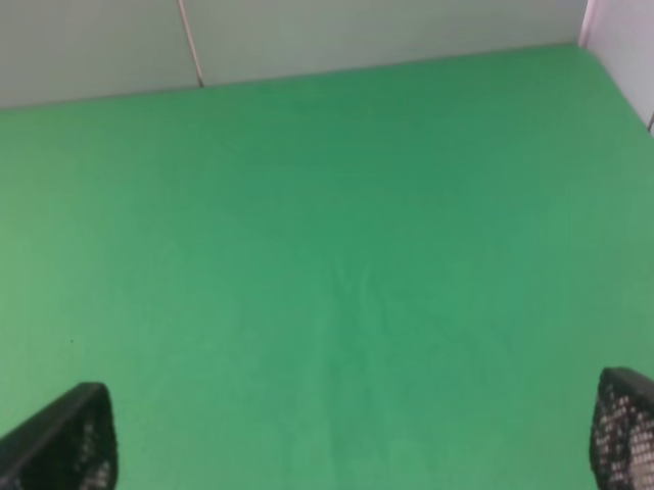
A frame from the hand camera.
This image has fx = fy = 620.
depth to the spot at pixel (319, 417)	39 centimetres
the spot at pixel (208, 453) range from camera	38 centimetres
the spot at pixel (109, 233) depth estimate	52 centimetres
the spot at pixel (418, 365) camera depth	41 centimetres
